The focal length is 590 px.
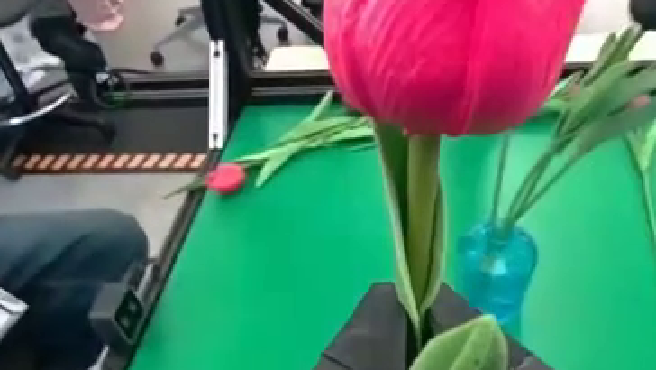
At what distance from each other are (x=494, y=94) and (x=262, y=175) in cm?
69.5

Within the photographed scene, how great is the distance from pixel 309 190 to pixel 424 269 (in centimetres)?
64.6

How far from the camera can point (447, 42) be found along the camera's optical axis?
7.9 centimetres

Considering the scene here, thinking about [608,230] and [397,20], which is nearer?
[397,20]

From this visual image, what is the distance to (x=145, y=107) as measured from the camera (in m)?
0.953

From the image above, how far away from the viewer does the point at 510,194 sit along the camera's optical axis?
0.686 meters

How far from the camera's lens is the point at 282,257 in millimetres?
653

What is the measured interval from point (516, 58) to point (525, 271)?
45.1 cm

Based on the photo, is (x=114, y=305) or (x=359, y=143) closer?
(x=114, y=305)

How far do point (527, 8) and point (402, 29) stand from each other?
0.017 m

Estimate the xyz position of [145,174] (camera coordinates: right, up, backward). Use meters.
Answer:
(-0.717, 0.040, -2.324)

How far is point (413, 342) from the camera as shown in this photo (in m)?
0.089

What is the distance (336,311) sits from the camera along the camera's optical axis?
581 mm

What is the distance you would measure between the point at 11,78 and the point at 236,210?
2194 millimetres

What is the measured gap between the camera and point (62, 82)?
2.748 meters

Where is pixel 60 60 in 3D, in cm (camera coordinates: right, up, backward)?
(-41.1, 19.1, -91.9)

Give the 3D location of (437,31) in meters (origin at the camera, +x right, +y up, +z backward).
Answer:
(0.015, 0.021, -0.079)

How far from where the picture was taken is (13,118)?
98.27 inches

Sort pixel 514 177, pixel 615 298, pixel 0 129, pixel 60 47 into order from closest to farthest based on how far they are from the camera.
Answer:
pixel 615 298
pixel 514 177
pixel 60 47
pixel 0 129

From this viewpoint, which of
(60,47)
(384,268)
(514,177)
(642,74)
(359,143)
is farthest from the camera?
(60,47)

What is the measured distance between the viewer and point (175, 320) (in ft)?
1.968

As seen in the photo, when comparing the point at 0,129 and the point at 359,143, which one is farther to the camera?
the point at 0,129

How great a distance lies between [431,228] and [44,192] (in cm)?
248.1
